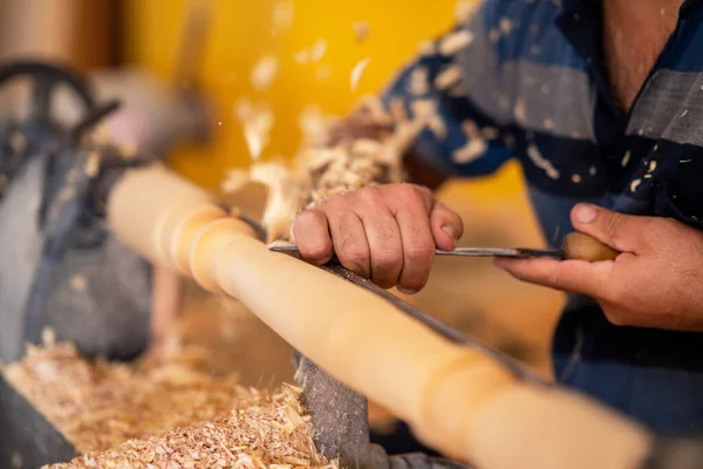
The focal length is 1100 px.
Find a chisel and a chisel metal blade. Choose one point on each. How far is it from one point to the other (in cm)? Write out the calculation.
Chisel: at (567, 250), depth ≈ 63.0 cm
Chisel metal blade: at (468, 251), depth ≈ 59.5 cm
Difference across the image ≈ 6.1 cm
Depth difference = 63.0 - 59.5 = 3.5 cm
Total distance = sqrt(difference across the image^2 + depth difference^2) = sqrt(6.1^2 + 3.5^2) = 7.0 cm
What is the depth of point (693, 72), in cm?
65.1
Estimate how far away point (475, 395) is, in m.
0.44
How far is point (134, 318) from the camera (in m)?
0.84
